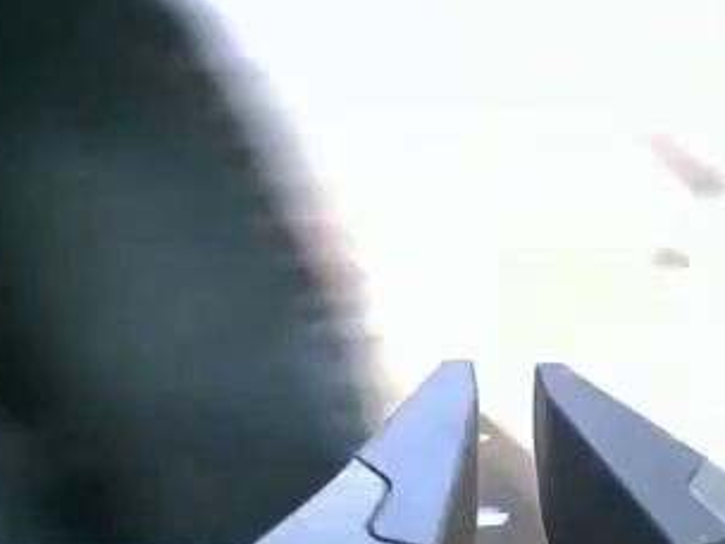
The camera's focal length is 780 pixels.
the spot at pixel <573, 387> vs the spot at pixel <342, 440> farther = spot at pixel <342, 440>
the spot at pixel <451, 473> to the spot at pixel <623, 518> straight line (inches) = 0.6
lens-to-spot at pixel <640, 535> distance (inches) = 2.6
the spot at pixel <573, 387> / the spot at pixel <342, 440> distance (inches) = 3.4
3D dist the spot at pixel <351, 487> to the spot at pixel <640, 535> (inches) = 1.0
